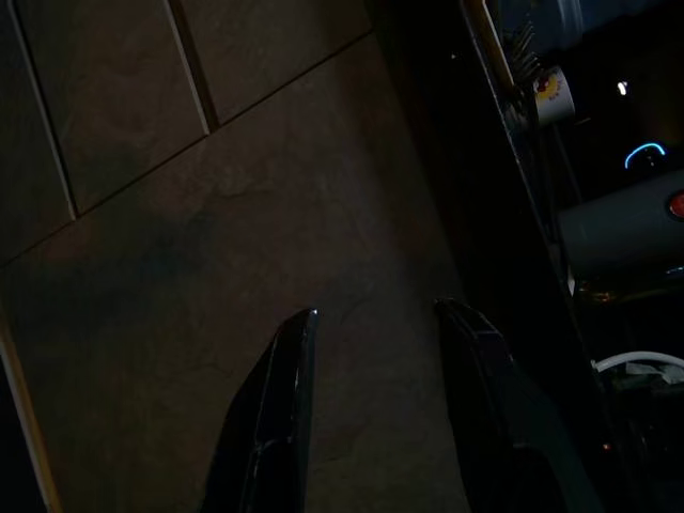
Prompt: How far into the scene is pixel 595,375, counting from the camera (m)? Round it.
Response: 0.28

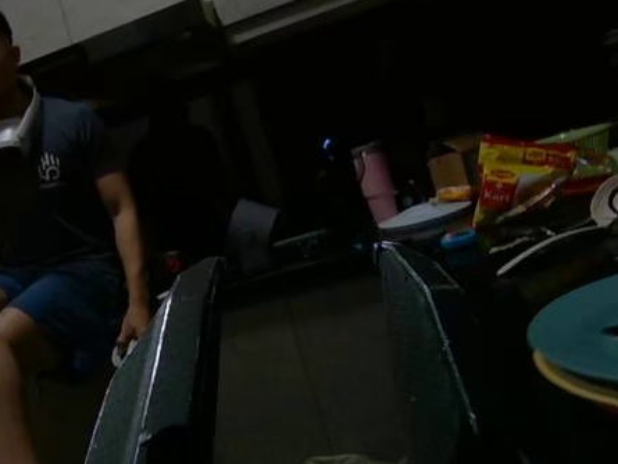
Prompt: How far into the scene is pixel 202,289, counting from the camera (m)? Round it.
Response: 0.09

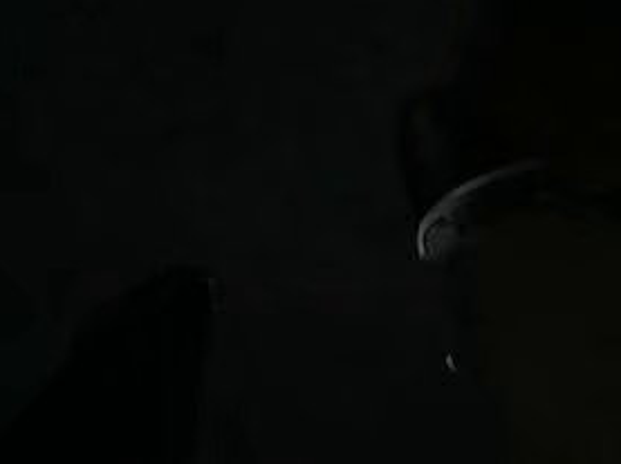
Prompt: How far into the scene is pixel 350,126, counting from the camera (m)? Round it.
Response: 0.65

